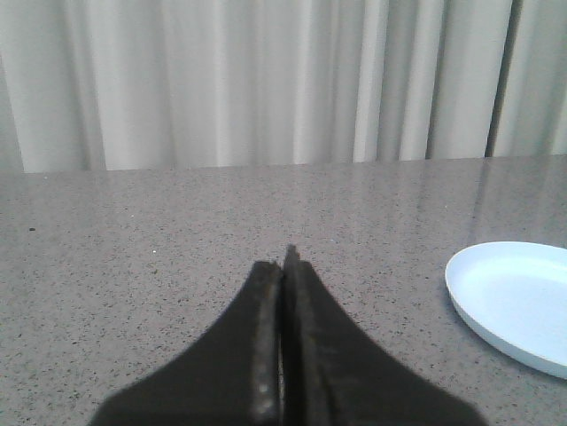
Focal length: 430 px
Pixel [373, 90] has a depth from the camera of 72.5 centimeters.
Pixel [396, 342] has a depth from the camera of 34.9 centimeters.
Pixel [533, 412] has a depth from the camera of 28.7 centimeters.
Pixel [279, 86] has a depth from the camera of 72.0 centimeters.
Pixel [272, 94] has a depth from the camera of 72.5 centimeters.
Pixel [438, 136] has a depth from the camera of 80.0 centimeters.
